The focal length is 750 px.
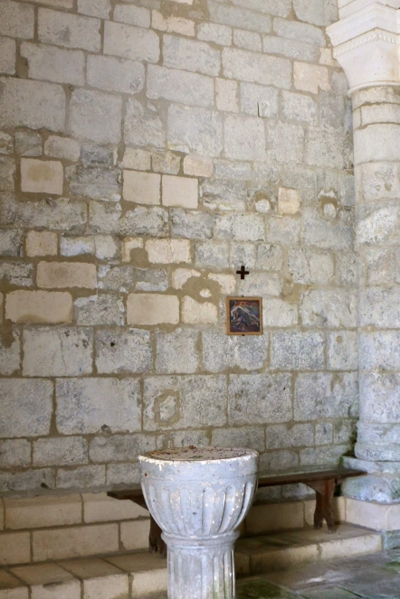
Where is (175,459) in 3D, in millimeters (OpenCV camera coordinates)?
(-100, 645, 3048)

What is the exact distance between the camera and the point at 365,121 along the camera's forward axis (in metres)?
5.51

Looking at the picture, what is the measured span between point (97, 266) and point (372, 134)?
7.62 feet

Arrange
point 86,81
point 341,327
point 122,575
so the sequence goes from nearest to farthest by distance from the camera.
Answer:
point 122,575 → point 86,81 → point 341,327

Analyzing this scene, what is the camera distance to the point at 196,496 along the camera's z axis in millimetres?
2942

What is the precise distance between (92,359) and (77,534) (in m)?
1.01

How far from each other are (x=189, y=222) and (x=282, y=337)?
1078mm

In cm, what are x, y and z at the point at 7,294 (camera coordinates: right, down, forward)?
(-111, -3, 436)

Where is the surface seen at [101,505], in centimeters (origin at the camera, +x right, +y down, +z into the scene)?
(-58, 121, 447)

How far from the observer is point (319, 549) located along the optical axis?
4674 millimetres

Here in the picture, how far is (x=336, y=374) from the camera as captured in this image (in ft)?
18.2

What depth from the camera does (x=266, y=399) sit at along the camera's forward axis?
5.21m

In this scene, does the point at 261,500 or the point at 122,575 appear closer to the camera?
the point at 122,575

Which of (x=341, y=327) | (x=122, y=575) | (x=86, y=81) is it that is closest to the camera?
(x=122, y=575)

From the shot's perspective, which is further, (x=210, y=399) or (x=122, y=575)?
(x=210, y=399)

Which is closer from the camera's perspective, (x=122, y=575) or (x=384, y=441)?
(x=122, y=575)

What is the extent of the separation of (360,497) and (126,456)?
1.70m

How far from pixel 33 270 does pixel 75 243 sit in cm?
31

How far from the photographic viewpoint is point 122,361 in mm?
4678

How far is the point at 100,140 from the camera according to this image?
4699mm

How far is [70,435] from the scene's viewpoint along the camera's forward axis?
450 cm

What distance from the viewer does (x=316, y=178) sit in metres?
5.57

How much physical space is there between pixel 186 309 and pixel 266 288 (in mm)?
669
